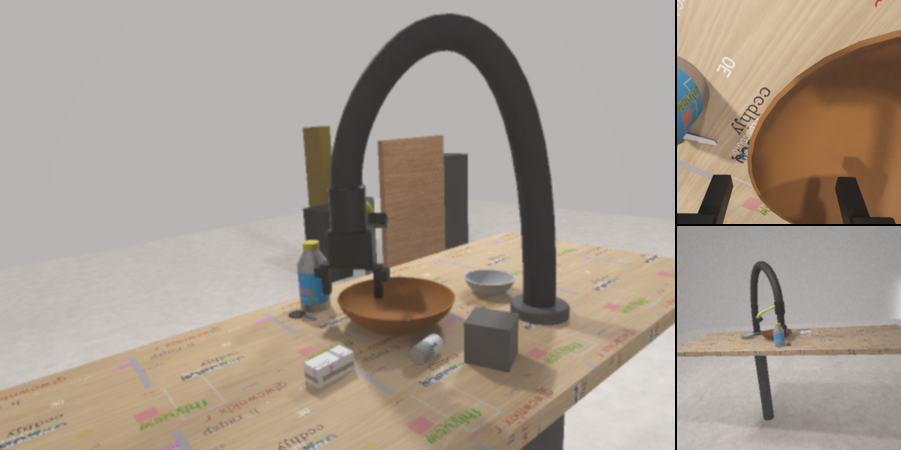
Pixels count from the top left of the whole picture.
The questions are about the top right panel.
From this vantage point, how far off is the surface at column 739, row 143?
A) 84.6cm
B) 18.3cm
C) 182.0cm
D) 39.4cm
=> B
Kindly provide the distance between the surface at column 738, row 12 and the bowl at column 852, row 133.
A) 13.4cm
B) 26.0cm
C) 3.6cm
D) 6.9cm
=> A
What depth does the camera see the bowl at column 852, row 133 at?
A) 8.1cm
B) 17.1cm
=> B
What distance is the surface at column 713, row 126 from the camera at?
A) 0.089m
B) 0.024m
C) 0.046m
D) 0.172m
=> D
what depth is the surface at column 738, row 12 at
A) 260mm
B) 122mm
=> B
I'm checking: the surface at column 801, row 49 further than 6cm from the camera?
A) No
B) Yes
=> B
